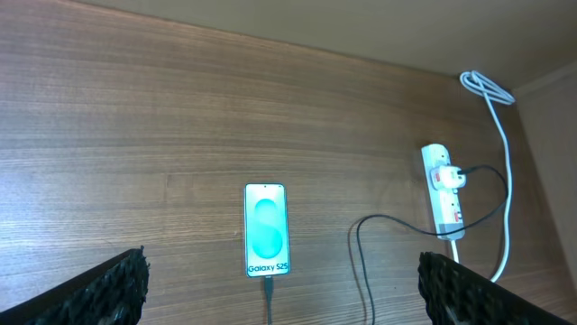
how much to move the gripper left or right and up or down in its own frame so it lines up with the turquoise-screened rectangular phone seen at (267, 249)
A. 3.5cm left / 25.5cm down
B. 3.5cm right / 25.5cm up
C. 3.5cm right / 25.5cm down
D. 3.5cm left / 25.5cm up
A. 3.5cm left / 25.5cm down
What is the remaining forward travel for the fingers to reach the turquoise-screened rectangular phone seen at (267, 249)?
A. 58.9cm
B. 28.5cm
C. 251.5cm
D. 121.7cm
B. 28.5cm
